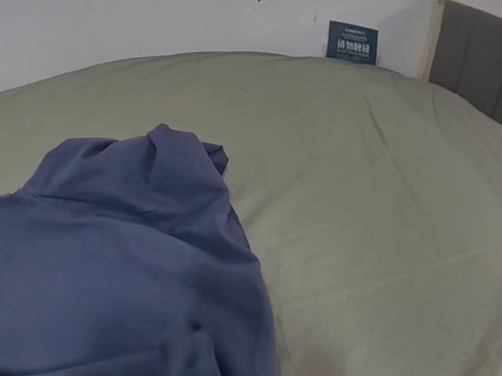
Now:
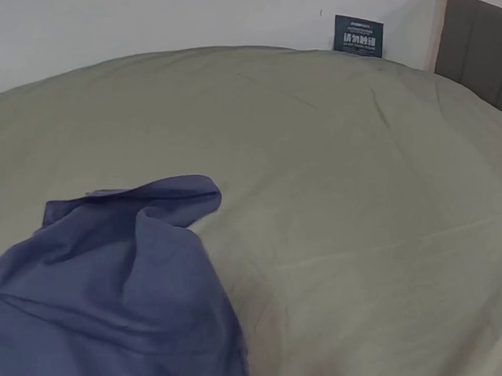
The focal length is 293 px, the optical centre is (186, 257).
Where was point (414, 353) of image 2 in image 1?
out of view
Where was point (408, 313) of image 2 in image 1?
[405, 353]
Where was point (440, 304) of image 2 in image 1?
[436, 341]
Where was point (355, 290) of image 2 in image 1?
[353, 331]
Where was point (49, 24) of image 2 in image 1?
[36, 27]
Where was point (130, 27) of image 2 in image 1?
[119, 30]
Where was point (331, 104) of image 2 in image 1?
[327, 119]
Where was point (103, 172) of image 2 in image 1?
hidden
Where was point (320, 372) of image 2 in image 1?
out of view
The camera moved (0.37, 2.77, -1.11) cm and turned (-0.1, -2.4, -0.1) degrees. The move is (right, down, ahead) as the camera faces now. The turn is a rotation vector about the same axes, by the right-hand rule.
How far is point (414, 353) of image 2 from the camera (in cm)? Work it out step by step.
In image 1: out of view, so can't triangulate
Depth ≈ 14.8 cm
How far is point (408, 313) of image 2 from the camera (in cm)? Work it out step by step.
In image 1: (405, 353)
Lens distortion: too large to triangulate
Depth ≈ 16.6 cm
